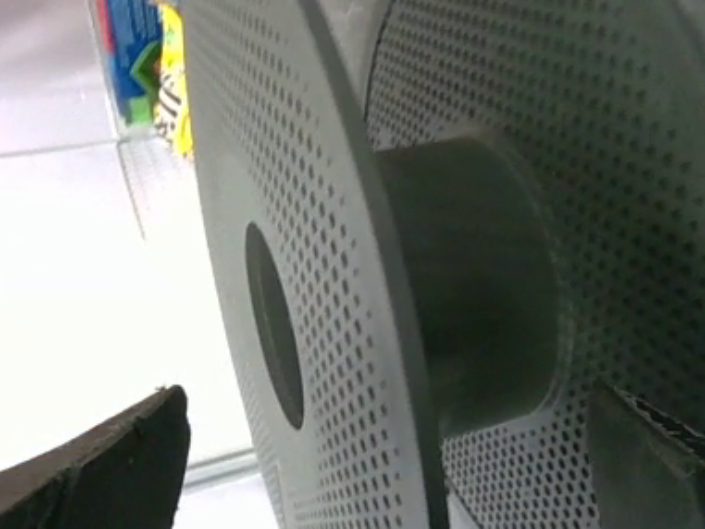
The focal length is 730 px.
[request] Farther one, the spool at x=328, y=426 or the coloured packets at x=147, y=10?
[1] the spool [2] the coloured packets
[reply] 2
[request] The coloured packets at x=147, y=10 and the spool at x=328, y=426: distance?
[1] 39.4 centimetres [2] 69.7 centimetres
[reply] 1
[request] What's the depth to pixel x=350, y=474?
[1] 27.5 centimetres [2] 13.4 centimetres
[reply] 2
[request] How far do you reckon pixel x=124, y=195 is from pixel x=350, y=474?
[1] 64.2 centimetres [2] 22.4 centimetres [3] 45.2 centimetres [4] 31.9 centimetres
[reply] 1
